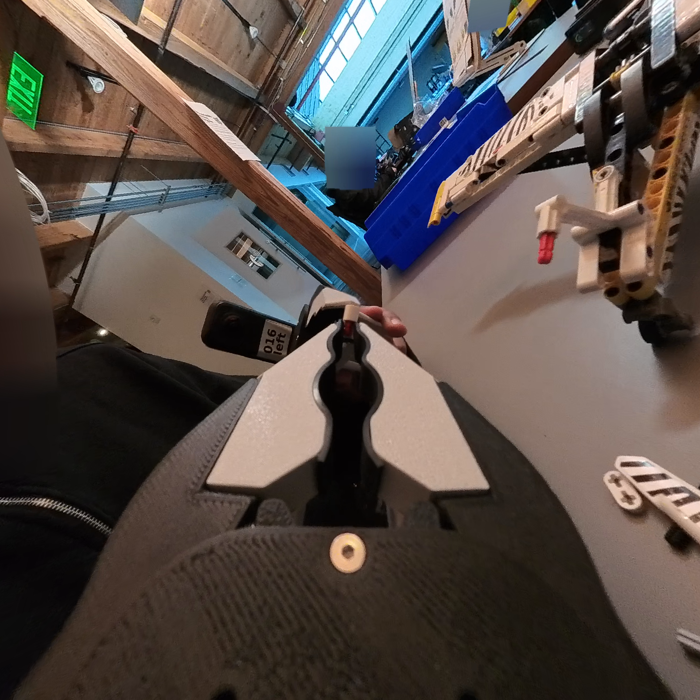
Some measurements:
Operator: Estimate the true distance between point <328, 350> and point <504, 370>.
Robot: 0.15 m.
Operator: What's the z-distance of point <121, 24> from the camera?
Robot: 2.47 m.
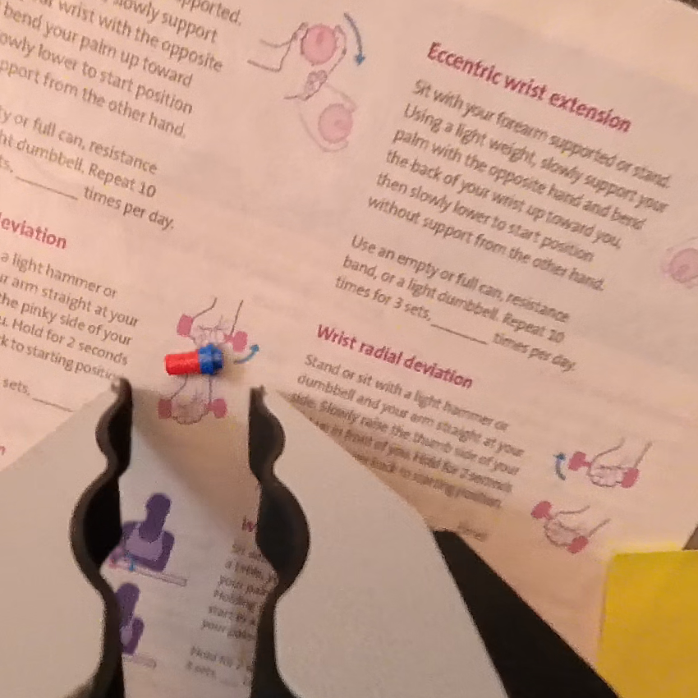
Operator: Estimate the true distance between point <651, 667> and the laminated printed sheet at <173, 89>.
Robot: 0.19 m.
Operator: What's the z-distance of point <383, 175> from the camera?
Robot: 0.15 m.
